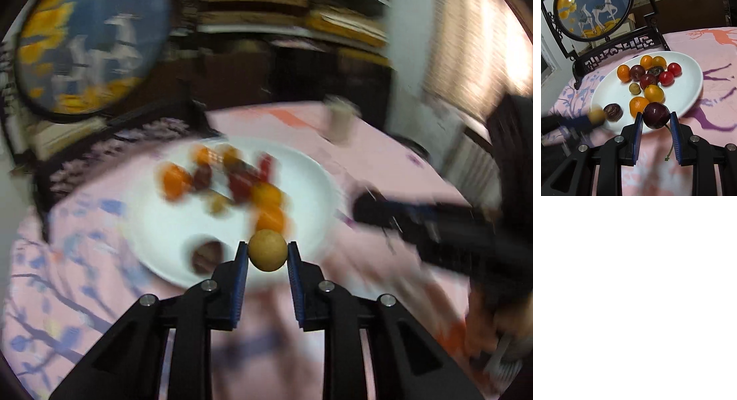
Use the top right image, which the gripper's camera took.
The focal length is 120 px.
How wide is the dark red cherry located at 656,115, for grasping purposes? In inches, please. 1.1 in
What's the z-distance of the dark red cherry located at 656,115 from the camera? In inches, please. 4.6 in
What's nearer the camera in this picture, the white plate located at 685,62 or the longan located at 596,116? The longan
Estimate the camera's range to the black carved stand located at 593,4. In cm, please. 31.0 cm
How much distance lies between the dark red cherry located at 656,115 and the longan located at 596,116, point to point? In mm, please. 84 mm
